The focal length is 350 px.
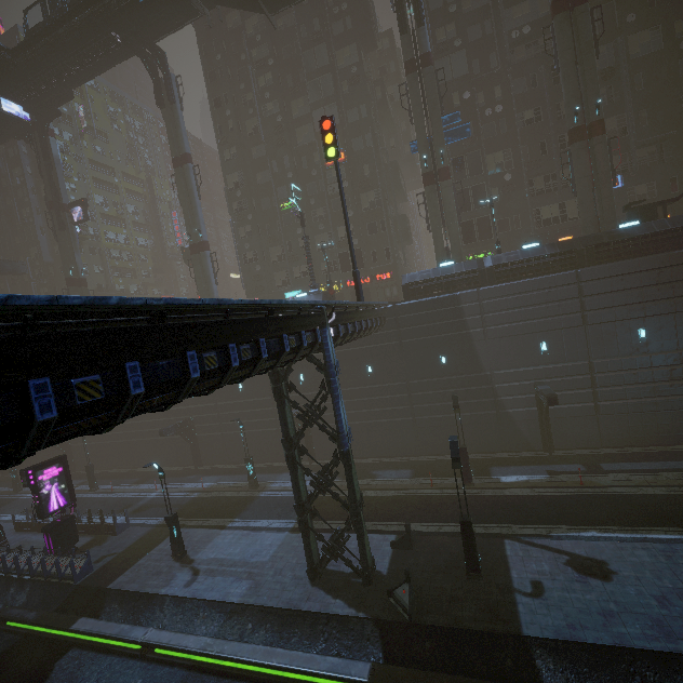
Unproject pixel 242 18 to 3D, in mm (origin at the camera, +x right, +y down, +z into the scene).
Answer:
(-10803, -35236, 37932)

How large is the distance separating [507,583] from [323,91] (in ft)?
141

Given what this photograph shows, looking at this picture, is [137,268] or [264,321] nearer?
[264,321]

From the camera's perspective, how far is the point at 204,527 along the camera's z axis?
21926 millimetres

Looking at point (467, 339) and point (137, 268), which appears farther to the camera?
point (137, 268)

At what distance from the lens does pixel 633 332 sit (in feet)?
71.5

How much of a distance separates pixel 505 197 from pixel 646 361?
1916 cm

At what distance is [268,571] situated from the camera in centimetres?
1679

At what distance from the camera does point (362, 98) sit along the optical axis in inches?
1429

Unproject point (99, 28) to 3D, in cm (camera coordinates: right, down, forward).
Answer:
(-2179, -2822, 3137)

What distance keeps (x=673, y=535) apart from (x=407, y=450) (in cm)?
1545

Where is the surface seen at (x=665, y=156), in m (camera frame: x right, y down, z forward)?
(27.80, -15.91, 29.67)

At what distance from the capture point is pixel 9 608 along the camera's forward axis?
710 inches

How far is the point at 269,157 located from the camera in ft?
127

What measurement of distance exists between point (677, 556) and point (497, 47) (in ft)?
130

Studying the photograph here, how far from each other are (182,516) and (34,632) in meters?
8.48

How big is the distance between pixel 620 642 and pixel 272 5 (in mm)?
43895

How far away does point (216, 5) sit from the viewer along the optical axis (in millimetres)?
31653

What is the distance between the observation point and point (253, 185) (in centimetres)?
4103

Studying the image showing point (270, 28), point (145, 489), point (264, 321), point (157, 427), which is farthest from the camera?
point (270, 28)

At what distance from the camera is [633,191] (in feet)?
98.3

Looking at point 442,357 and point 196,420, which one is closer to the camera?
point 442,357

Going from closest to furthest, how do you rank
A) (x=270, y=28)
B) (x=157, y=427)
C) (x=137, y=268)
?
(x=157, y=427) → (x=270, y=28) → (x=137, y=268)
